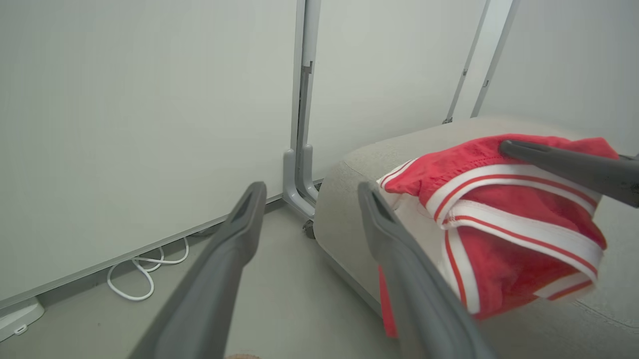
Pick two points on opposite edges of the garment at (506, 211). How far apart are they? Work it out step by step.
Real size ≈ 12.8 cm
Edge pixels: (491, 137), (526, 303)
Size in pixels = sqrt((526 - 491)^2 + (303 - 137)^2) = 170 px
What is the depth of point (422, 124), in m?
1.286
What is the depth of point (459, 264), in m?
0.176
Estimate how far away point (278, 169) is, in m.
0.777
